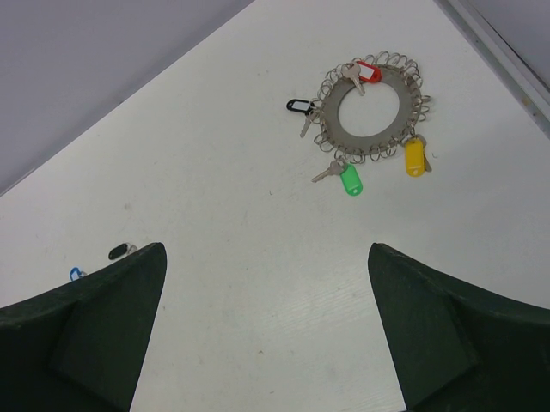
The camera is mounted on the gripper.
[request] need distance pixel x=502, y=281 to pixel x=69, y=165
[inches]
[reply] ~33.8in
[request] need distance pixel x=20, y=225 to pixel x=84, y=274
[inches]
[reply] ~12.1in
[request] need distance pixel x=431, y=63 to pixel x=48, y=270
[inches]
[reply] ~32.1in
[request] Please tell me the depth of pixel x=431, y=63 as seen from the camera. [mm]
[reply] ~446mm
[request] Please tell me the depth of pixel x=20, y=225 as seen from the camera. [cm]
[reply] ~81.9cm
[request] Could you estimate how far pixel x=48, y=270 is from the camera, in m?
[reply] ~0.719m
